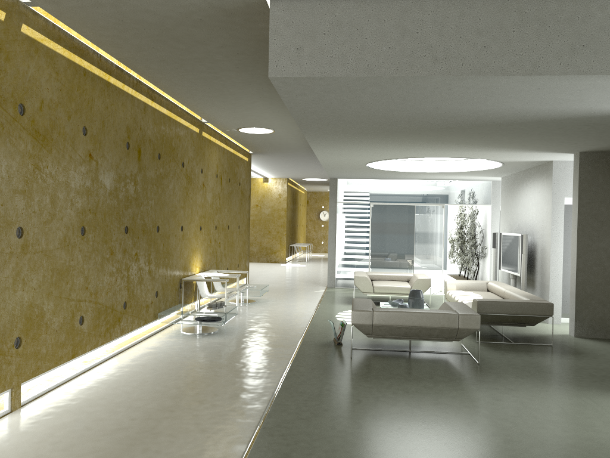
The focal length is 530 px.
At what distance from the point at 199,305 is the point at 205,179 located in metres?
2.54

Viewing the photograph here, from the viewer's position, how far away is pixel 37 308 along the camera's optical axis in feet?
15.0

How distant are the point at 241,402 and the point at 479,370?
2.77 meters

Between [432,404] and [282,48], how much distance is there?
10.7ft

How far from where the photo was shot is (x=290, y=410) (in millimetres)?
4447

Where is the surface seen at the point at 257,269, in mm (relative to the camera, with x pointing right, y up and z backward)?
(-1586, -1346, -17690)

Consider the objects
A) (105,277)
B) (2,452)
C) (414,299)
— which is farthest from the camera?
(414,299)

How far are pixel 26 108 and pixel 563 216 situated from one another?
7912mm

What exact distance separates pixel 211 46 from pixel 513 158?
218 inches

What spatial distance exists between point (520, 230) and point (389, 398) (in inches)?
265

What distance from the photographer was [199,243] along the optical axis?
30.2 feet

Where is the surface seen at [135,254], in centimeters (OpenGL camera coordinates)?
(-211, -32, -657)

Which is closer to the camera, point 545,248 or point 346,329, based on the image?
point 346,329

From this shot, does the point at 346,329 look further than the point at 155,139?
Yes

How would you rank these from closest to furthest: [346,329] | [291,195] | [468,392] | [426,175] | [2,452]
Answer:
[2,452], [468,392], [346,329], [426,175], [291,195]

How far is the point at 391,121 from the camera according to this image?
225 inches

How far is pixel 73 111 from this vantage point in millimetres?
5074

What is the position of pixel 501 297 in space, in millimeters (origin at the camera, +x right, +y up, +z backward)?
(3230, -1132, -8694)

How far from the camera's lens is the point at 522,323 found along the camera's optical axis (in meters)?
7.31

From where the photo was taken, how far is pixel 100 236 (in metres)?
5.67

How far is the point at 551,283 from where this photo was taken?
8745 mm

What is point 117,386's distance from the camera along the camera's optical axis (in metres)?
4.99
